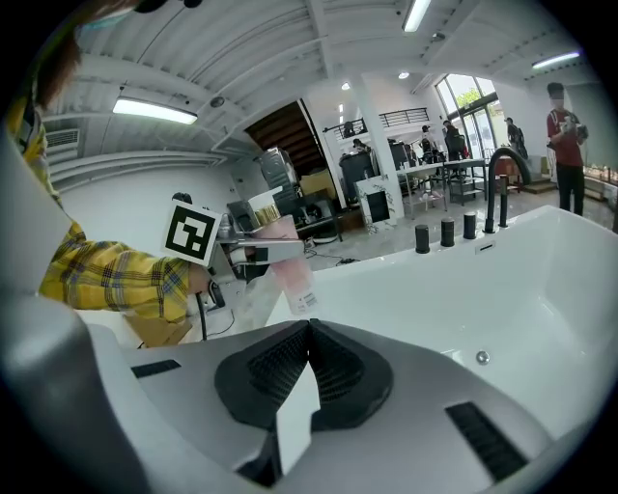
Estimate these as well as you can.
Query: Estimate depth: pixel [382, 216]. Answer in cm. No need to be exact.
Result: approx. 199 cm
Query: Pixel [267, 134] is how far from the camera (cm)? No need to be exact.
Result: approx. 273 cm
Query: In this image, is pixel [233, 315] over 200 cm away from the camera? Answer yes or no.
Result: no
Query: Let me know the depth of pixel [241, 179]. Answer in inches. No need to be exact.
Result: approx. 157 in
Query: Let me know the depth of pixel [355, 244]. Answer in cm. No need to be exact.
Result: approx. 198 cm
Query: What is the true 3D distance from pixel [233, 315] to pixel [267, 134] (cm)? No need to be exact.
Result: approx. 355 cm
